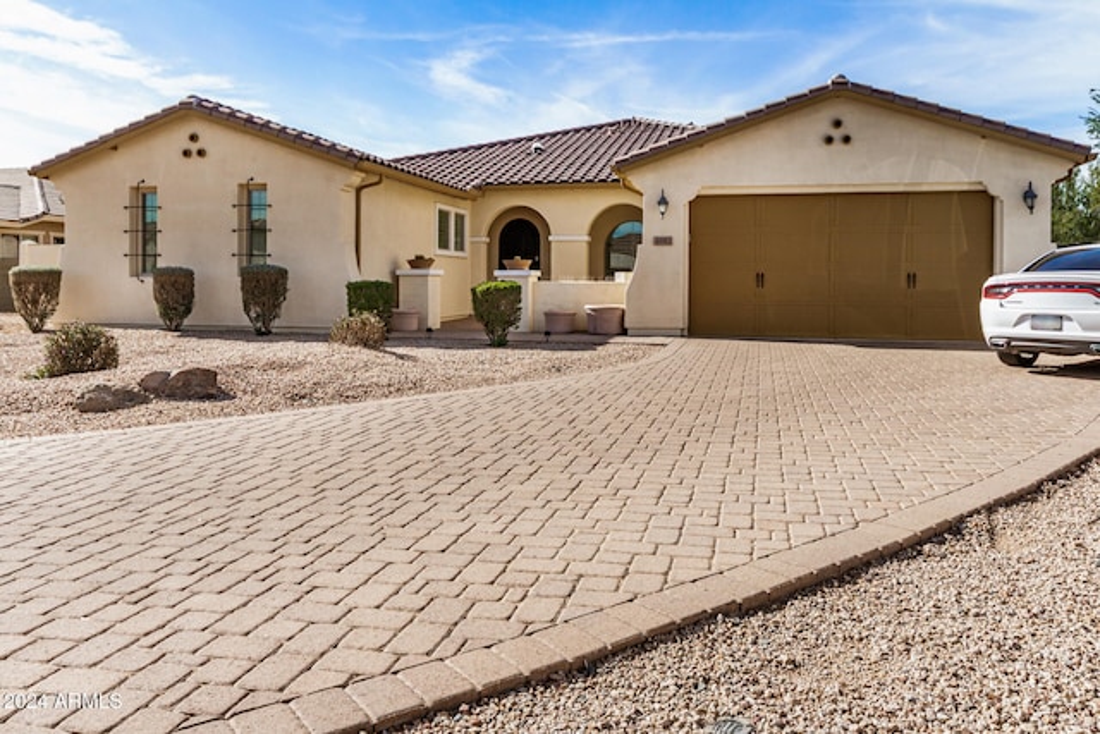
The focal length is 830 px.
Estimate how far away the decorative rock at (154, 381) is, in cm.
879.3
